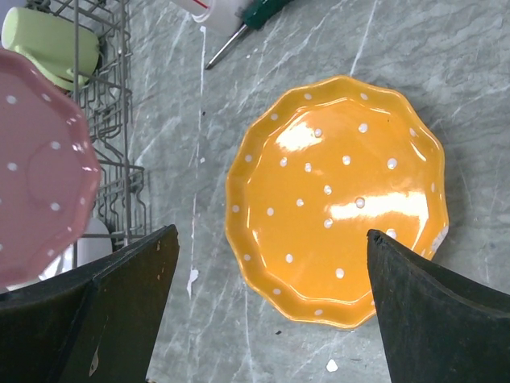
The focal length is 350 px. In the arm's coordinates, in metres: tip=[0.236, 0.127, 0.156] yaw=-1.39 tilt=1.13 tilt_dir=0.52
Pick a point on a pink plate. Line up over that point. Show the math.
Pink plate: at (19, 175)
Going straight down, the gripper lands at: (387, 239)
Gap right in the image ≈ -0.239 m
Gap up in the image ≈ 0.052 m
Image right, in the arm's axes = (cos(yaw), sin(yaw)) = (cos(-1.39), sin(-1.39)) = (0.180, -0.984)
Image up, in the arm's axes = (-sin(yaw), cos(yaw)) = (0.984, 0.180)
Move = gap right · image right + gap up · image up = -0.239 · (0.180, -0.984) + 0.052 · (0.984, 0.180) = (0.008, 0.245) m
Goal = tip + move = (0.236, 0.127) + (0.008, 0.245) = (0.244, 0.372) m
Distance to move = √(0.008² + 0.245²) = 0.245 m
Already lined up (within 0.02 m)? 0.245 ≥ 0.02, so no
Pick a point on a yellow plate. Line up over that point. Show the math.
Yellow plate: at (335, 176)
Going straight down, the gripper lands at: (387, 239)
Gap right in the image ≈ -0.037 m
Gap up in the image ≈ 0.050 m
Image right, in the arm's axes = (cos(yaw), sin(yaw)) = (cos(-1.39), sin(-1.39)) = (0.180, -0.984)
Image up, in the arm's axes = (-sin(yaw), cos(yaw)) = (0.984, 0.180)
Move = gap right · image right + gap up · image up = -0.037 · (0.180, -0.984) + 0.050 · (0.984, 0.180) = (0.043, 0.045) m
Goal = tip + move = (0.236, 0.127) + (0.043, 0.045) = (0.279, 0.172) m
Distance to move = √(0.043² + 0.045²) = 0.062 m
Already lined up (within 0.02 m)? 0.062 ≥ 0.02, so no
